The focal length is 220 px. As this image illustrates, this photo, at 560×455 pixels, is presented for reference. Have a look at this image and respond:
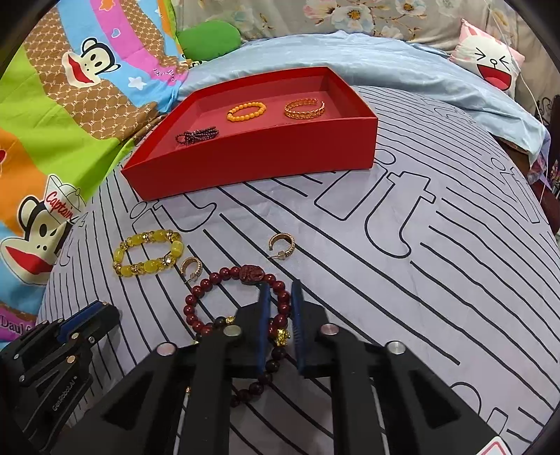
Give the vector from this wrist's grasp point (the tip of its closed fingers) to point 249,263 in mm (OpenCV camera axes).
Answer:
(-22, -18, 15)

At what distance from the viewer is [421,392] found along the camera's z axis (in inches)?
1.76

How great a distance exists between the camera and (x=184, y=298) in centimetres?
13.7

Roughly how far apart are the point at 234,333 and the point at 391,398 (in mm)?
61

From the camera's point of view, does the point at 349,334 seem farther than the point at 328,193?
No

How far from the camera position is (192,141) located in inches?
10.16

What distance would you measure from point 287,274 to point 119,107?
0.56 metres

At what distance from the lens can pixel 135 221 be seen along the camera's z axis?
0.636 ft

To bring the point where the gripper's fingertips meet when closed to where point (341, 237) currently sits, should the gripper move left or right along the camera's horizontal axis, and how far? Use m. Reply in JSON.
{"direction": "right", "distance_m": 0.039}

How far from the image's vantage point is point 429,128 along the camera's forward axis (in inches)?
8.10

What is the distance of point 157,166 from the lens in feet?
0.55

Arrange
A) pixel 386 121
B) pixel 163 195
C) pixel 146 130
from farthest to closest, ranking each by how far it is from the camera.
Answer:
pixel 146 130 → pixel 386 121 → pixel 163 195

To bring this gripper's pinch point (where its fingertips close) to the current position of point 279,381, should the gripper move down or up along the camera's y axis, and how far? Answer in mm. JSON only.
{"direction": "down", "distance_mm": 43}

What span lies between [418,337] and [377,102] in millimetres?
319

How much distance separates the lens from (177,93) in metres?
0.43

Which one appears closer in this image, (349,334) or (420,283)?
(349,334)

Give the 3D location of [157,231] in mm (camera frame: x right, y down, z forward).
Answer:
(-109, -4, 170)

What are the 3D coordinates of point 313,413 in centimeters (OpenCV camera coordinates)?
(1.7, 9.3, 8.4)

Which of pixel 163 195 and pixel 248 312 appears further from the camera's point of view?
pixel 163 195

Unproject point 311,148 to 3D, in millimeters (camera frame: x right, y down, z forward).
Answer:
(23, -67, 158)

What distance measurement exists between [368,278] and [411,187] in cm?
9.4

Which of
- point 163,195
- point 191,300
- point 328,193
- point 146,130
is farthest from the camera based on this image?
point 146,130

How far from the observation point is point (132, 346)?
4.66 inches

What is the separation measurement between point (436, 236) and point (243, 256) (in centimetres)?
14.1

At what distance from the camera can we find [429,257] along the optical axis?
12.0 cm

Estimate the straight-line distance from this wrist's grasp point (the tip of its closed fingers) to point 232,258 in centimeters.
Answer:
4.4

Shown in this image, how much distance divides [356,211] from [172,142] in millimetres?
257
